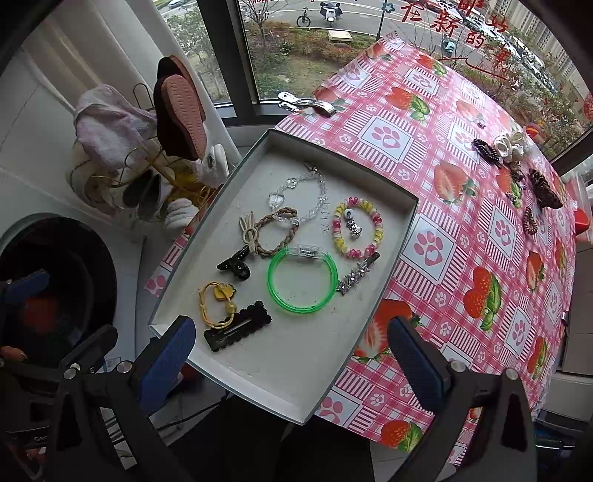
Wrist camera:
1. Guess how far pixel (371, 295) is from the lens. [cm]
25.1 cm, roughly.
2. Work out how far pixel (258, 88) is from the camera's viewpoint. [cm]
Close to 72.0 cm.
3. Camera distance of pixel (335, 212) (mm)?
That's 267 mm.
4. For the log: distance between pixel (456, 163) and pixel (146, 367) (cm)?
Close to 44.4 cm.
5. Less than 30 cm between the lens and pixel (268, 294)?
yes
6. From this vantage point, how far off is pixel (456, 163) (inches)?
Maybe 11.3 in.
